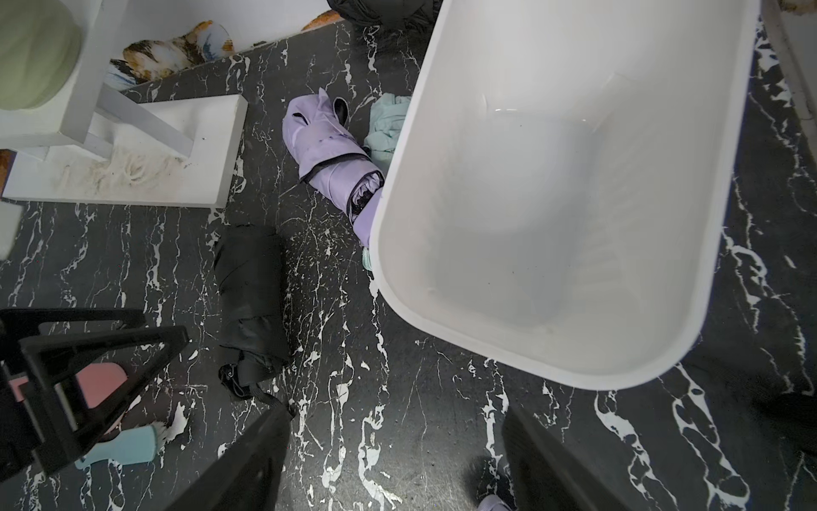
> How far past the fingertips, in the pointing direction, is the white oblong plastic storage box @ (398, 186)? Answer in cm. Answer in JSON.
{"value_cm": 13}
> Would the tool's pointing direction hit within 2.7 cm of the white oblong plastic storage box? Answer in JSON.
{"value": false}
